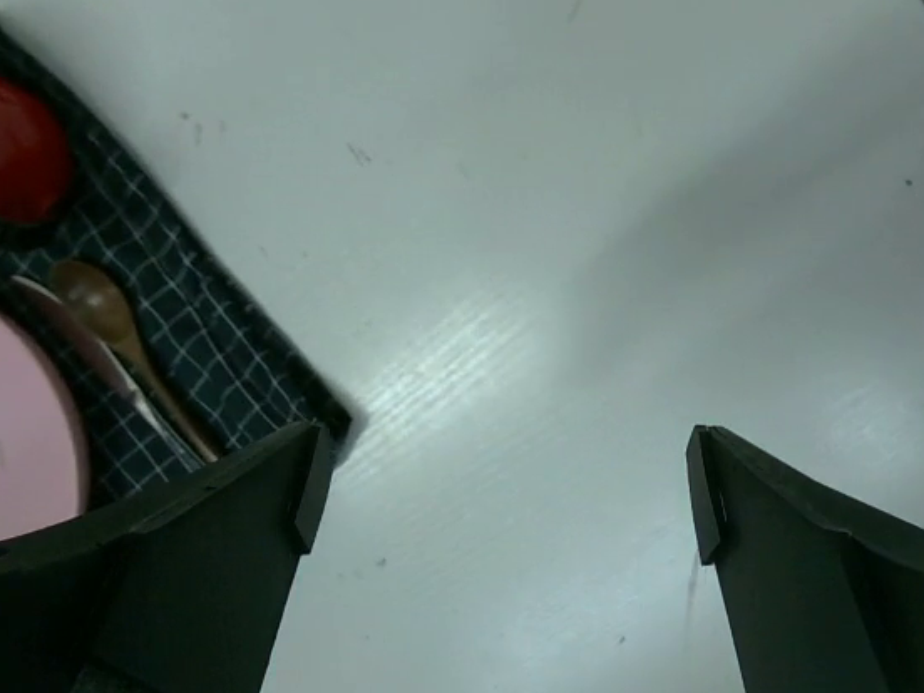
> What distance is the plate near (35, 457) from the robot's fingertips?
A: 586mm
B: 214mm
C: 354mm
C
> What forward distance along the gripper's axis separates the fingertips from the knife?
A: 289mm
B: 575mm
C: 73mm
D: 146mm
D
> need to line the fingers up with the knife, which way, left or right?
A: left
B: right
A
